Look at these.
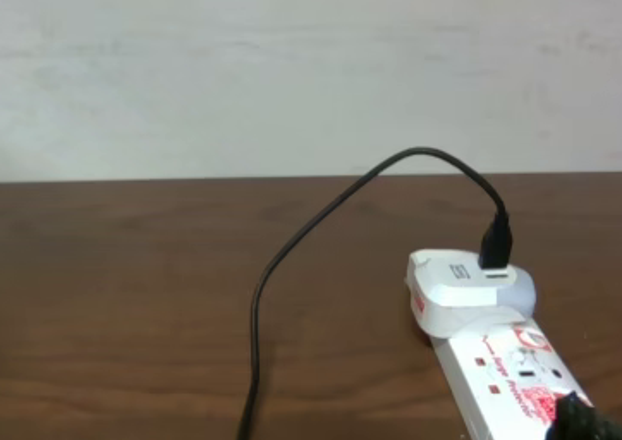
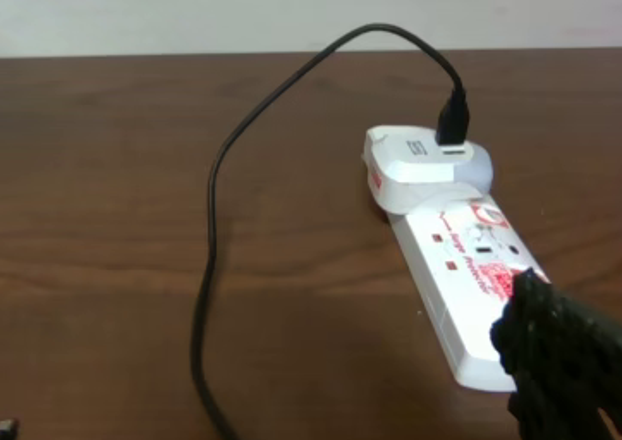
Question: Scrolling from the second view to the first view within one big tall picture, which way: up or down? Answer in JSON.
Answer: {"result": "up"}

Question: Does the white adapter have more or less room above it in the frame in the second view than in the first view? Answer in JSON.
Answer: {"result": "less"}

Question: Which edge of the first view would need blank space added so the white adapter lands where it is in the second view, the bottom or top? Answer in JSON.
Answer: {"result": "bottom"}

